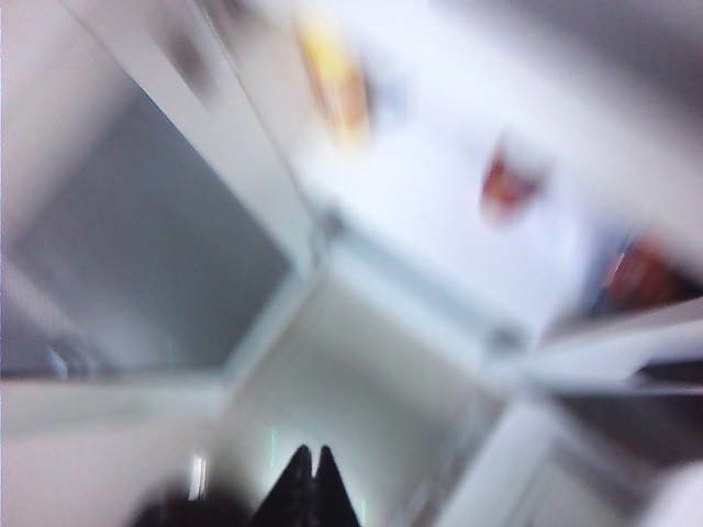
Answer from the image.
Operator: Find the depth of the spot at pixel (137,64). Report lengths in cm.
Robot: 33.7 cm
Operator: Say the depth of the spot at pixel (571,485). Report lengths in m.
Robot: 0.665 m
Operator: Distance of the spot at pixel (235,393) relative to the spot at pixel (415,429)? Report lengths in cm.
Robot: 40.4 cm
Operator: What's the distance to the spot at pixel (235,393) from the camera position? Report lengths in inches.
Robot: 43.9 in
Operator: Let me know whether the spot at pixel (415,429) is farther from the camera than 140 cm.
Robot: no
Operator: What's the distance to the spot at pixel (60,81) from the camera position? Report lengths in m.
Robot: 0.300 m
